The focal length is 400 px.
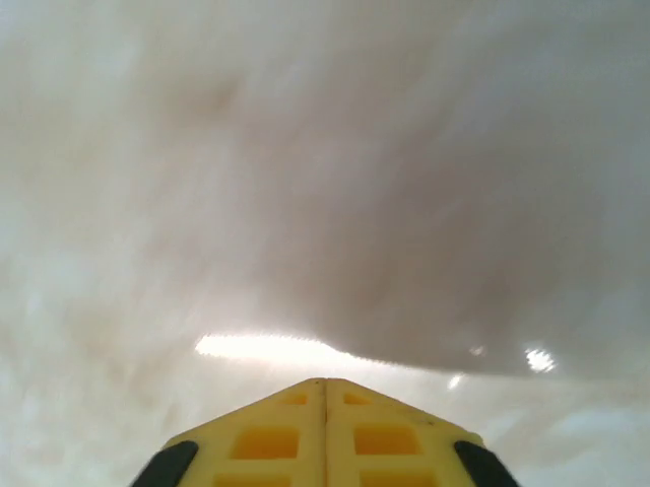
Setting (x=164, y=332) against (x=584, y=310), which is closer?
(x=584, y=310)

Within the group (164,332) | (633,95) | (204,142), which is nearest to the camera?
(633,95)

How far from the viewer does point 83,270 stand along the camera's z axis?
0.117 meters

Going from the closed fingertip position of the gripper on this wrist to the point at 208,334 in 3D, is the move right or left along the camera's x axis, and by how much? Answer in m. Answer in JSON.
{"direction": "left", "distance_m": 0.034}

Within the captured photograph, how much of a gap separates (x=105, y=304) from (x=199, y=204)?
4.8 cm

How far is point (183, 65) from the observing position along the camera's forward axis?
0.091 m

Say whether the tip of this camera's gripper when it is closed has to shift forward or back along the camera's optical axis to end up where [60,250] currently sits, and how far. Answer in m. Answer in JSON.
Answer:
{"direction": "forward", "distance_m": 0.023}

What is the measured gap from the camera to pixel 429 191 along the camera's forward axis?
8.7cm

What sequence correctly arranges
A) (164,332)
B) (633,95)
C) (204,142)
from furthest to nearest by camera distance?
(164,332)
(204,142)
(633,95)

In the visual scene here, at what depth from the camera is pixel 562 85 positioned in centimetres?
7.5

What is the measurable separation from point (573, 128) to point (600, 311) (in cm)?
4.0

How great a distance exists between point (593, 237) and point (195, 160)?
3.58 inches

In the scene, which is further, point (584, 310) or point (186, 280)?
point (186, 280)

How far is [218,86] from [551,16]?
68mm

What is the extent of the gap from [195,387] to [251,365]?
0.072 ft

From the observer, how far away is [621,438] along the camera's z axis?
9.5 centimetres

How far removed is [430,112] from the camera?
0.269ft

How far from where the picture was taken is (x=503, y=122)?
0.080 meters

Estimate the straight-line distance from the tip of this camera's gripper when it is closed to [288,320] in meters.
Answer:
0.023

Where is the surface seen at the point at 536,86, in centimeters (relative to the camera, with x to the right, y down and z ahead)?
(4.1, -3.1, 7.6)

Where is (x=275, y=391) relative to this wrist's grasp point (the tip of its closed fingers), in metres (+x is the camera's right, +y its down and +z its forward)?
(-0.015, 0.006, 0.021)

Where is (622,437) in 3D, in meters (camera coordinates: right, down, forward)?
(0.071, 0.045, 0.094)

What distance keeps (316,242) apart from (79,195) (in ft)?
0.222

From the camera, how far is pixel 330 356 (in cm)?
10.6

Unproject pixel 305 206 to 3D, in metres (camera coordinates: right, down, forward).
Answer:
(-0.005, -0.010, 0.095)

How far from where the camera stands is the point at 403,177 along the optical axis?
0.087m
